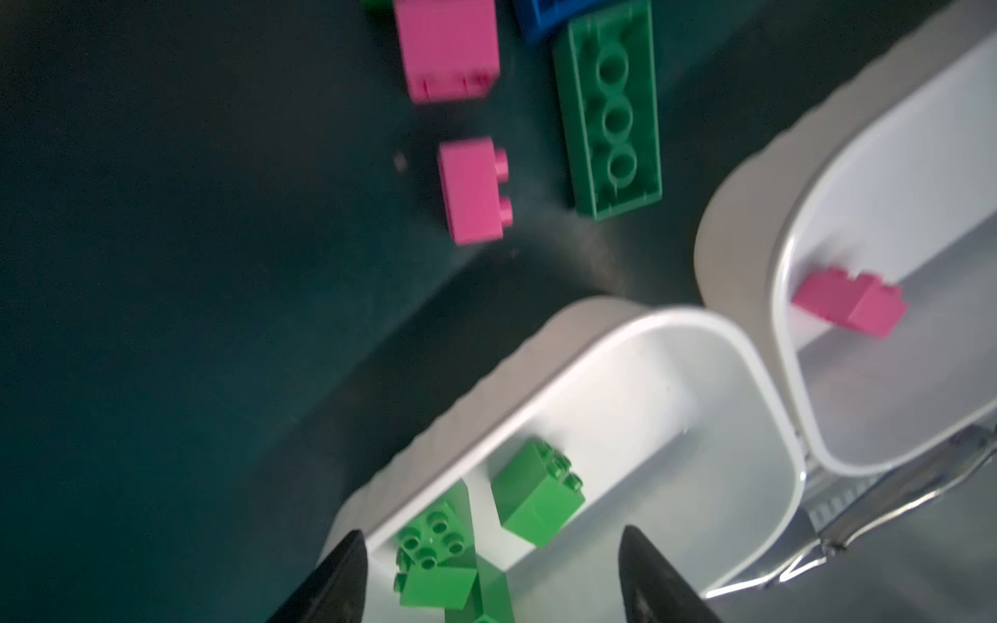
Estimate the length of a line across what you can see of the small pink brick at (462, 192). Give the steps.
Physical span ~ 2.1 cm
Opposite edges: (443, 195), (497, 187)
Span in the image = sqrt((497 - 443)**2 + (195 - 187)**2) = 55 px
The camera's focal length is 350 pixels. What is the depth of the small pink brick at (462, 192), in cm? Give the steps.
Distance from the camera = focal length * physical span / span in the image = 350 * 2.1 / 55 = 13.4 cm
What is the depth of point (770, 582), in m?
0.269
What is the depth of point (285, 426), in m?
0.186
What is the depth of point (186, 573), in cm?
20.9
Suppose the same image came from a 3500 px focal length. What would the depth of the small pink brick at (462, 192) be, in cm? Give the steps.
Distance from the camera = focal length * physical span / span in the image = 3500 * 2.1 / 55 = 133.6 cm
